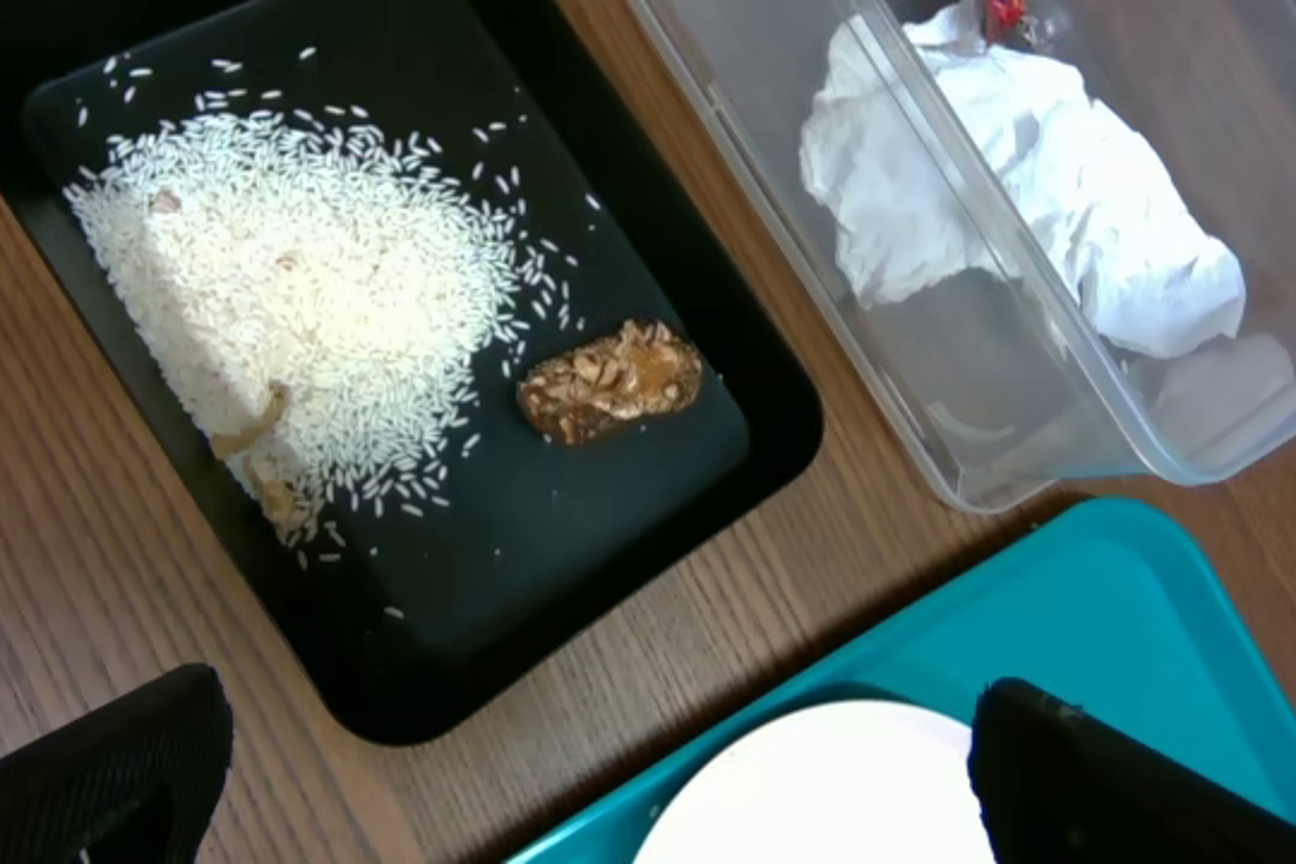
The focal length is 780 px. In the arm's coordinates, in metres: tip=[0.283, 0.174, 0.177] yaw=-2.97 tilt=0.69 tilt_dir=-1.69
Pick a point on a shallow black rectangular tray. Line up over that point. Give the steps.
Shallow black rectangular tray: at (639, 529)
Where the gripper would land: (480, 635)
Offset right in the picture ≈ 0.056 m
Offset up in the picture ≈ 0.038 m
Picture right, in the arm's axes = (cos(yaw), sin(yaw)) = (cos(-2.97), sin(-2.97)) = (-0.985, -0.171)
Picture up, in the arm's axes = (-sin(yaw), cos(yaw)) = (0.171, -0.985)
Move = offset right × picture right + offset up × picture up = 0.056 × (-0.985, -0.171) + 0.038 × (0.171, -0.985) = (-0.049, -0.047) m
Goal = tip + move = (0.283, 0.174) + (-0.049, -0.047) = (0.234, 0.127) m
Length of the move = √((-0.049)² + (-0.047)²) = 0.068 m
Lined up already (within 0.02 m)? 0.068 ≥ 0.02, so no
